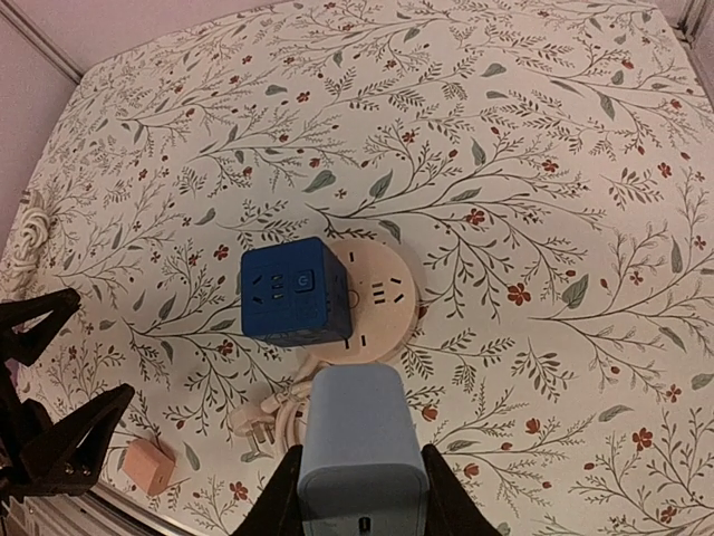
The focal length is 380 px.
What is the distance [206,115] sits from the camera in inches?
17.45

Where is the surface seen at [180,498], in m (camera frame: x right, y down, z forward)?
(-0.171, 0.223, 0.292)

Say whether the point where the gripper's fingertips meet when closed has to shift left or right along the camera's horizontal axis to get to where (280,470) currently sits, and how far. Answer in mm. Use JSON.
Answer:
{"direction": "left", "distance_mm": 19}

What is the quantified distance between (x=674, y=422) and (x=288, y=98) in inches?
19.98

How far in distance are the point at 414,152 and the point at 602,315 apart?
223mm

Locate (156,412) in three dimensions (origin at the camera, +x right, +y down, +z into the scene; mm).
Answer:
(-202, 147, 327)

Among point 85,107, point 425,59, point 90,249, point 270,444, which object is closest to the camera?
point 270,444

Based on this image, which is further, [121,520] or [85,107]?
[85,107]

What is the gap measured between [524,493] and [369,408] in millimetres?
238

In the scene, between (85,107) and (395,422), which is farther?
(85,107)

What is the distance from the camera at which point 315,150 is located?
37.7cm

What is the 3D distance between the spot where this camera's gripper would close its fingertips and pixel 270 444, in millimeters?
235

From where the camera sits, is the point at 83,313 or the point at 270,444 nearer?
the point at 270,444

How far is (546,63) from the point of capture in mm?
349

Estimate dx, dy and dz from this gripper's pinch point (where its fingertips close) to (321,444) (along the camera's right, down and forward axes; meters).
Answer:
(-0.009, -0.016, -0.020)

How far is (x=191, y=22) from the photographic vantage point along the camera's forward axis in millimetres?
545

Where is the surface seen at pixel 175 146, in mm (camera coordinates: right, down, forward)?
(-236, -154, 439)

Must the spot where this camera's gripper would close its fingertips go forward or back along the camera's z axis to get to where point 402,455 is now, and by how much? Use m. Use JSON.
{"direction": "back", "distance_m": 0.025}

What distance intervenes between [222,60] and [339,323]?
1.480ft

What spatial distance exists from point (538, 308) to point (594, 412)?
0.314ft

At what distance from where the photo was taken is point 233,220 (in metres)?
0.374

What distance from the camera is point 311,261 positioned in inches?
9.34

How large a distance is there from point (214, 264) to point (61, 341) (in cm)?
26.9

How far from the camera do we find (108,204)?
0.442 m

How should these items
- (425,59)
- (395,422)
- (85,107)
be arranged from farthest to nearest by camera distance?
(85,107) → (425,59) → (395,422)

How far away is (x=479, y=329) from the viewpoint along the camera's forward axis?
11.20 inches

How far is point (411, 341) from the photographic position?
29.4 cm
